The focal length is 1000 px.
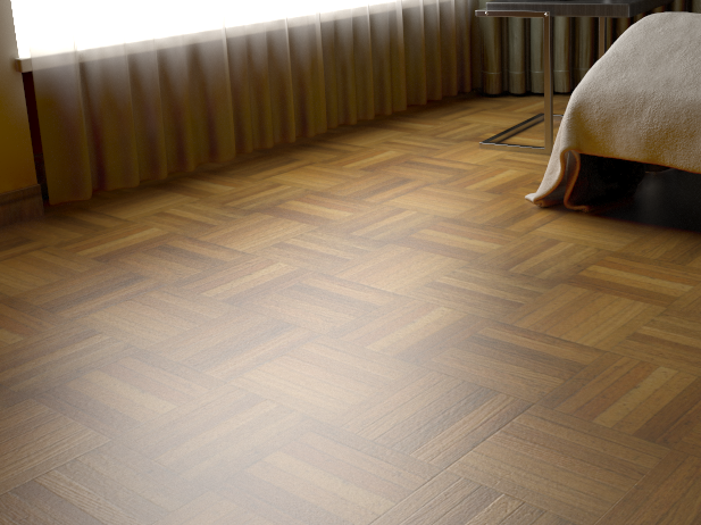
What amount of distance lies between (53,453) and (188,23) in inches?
73.7

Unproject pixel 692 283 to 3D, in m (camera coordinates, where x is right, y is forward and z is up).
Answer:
(0.78, 2.26, -0.05)

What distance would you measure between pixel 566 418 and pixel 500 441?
14 cm

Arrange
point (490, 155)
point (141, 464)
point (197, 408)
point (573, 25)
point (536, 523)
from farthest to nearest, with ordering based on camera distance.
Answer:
1. point (573, 25)
2. point (490, 155)
3. point (197, 408)
4. point (141, 464)
5. point (536, 523)

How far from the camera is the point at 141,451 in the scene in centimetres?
173

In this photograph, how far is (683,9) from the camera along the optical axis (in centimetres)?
439

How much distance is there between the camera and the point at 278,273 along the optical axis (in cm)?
249

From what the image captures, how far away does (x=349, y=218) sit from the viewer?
9.42ft

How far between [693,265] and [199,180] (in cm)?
169

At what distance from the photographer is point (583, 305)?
218 cm

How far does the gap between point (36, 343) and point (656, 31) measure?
1835 millimetres

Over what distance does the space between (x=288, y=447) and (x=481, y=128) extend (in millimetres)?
2384

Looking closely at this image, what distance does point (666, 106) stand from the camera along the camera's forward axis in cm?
250

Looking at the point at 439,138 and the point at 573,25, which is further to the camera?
the point at 573,25

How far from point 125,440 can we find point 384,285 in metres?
0.79

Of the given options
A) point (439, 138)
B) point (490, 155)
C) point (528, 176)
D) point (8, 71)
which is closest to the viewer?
point (8, 71)

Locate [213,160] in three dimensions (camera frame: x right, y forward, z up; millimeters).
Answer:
(-468, 3437, 348)

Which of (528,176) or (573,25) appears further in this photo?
(573,25)

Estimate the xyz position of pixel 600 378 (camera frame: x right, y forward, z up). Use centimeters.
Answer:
(46, 186, -21)

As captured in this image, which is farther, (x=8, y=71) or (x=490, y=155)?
(x=490, y=155)

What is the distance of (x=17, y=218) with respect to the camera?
3.03m

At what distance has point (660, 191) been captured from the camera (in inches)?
116

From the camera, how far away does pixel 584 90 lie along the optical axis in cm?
267
